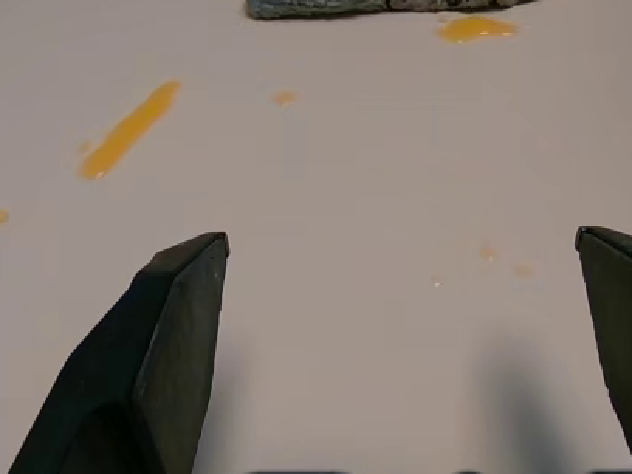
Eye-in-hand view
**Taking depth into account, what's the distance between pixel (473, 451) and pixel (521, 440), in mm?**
I'd say 12 millimeters.

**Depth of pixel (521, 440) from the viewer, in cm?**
Depth: 14.9 centimeters.

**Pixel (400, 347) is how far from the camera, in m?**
That's 0.174 meters.

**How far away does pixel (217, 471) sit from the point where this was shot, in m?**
About 0.153 meters from the camera.

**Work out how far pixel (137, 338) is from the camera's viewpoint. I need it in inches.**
I'd estimate 3.4 inches.

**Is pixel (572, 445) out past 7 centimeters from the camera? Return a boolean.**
true

